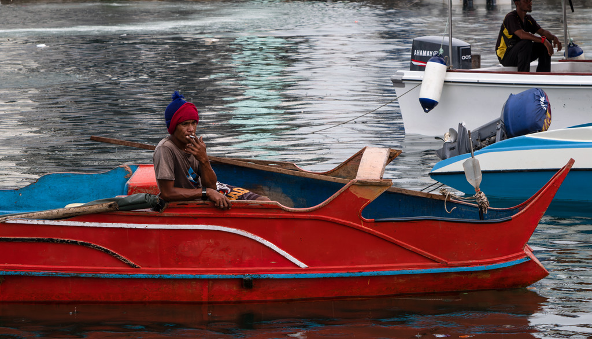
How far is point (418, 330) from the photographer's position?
31.8 feet

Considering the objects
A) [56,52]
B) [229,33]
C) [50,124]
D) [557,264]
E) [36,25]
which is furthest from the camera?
[36,25]

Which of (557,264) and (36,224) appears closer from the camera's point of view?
(36,224)

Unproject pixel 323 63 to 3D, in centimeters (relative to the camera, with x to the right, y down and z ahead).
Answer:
(79, -304, 3841)

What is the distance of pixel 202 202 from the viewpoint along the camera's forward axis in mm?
9922

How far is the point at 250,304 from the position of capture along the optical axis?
412 inches

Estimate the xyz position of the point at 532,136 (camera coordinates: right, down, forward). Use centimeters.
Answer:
(262, -37, 1477)

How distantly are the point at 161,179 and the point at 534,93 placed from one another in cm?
690

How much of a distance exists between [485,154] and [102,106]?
13.9 m

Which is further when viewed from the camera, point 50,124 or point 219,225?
point 50,124

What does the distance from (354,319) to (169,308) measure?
4.88 feet

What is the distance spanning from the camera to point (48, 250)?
1007 cm

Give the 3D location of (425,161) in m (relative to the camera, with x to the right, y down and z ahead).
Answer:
(1.86, -0.12, 19.03)

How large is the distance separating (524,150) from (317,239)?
5190 mm

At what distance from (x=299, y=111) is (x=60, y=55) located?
61.4ft

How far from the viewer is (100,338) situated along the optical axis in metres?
9.59

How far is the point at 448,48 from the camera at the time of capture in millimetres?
21594

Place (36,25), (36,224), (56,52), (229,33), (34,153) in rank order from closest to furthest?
(36,224) < (34,153) < (56,52) < (229,33) < (36,25)

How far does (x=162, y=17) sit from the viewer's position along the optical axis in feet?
242

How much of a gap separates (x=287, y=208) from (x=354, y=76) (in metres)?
24.1

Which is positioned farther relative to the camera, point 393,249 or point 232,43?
point 232,43

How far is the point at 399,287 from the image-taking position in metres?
10.5

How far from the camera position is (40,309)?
34.1ft
